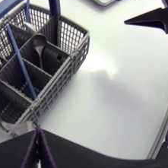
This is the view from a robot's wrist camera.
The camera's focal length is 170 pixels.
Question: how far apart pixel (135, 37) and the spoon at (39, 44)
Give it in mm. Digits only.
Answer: 303

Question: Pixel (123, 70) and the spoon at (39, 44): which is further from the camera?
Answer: pixel (123, 70)

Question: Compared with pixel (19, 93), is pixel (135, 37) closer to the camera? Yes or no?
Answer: No.

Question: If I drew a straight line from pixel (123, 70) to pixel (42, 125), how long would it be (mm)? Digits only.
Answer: 229

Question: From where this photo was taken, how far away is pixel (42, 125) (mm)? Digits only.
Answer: 331

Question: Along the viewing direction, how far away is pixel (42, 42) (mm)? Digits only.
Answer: 278

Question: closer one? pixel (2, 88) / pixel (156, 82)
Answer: pixel (2, 88)

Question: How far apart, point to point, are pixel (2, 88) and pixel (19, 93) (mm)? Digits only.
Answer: 42

